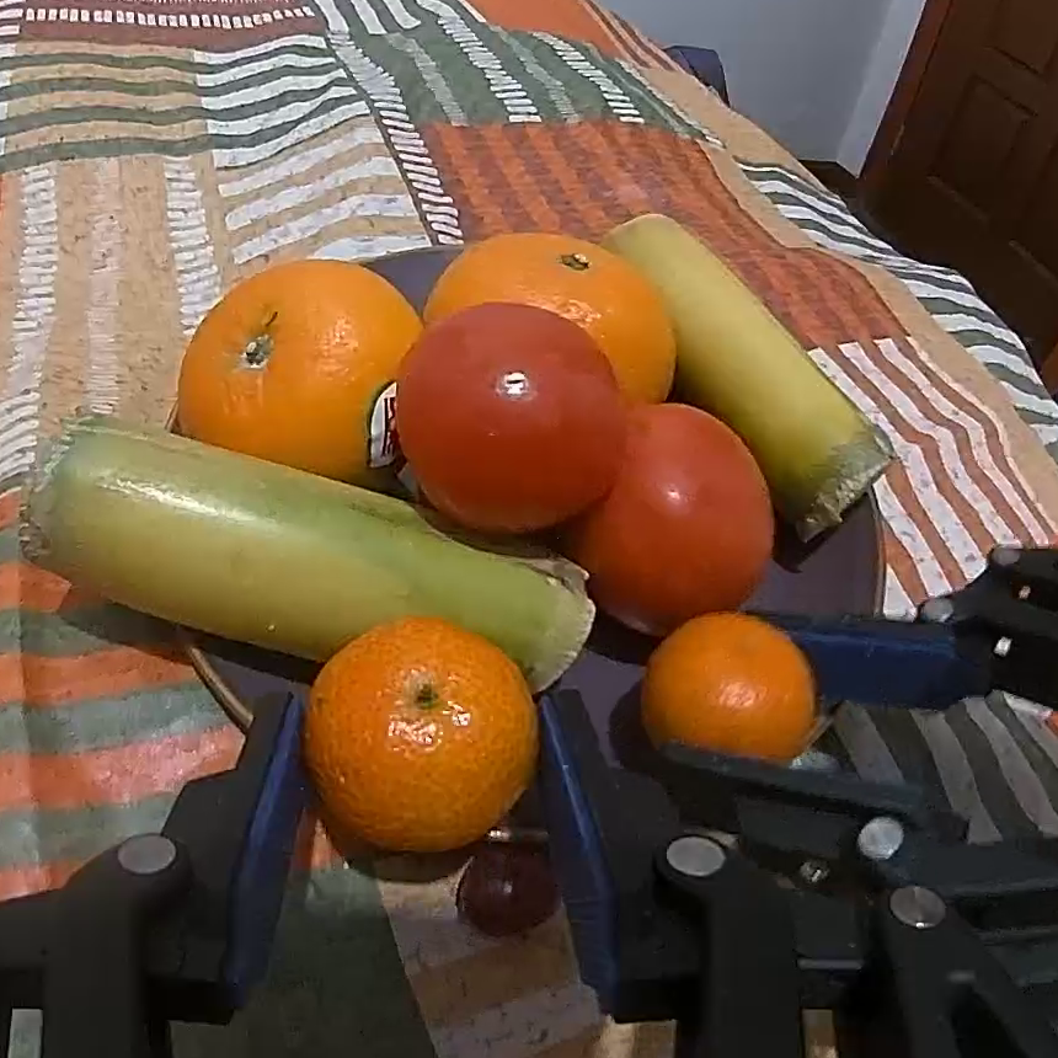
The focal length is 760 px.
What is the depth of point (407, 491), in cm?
16.9
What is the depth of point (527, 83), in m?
0.356
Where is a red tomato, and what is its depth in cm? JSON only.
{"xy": [508, 401], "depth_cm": 13.3}
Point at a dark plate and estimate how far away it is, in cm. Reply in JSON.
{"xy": [829, 578], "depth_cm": 18.0}
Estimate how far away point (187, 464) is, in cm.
14.0
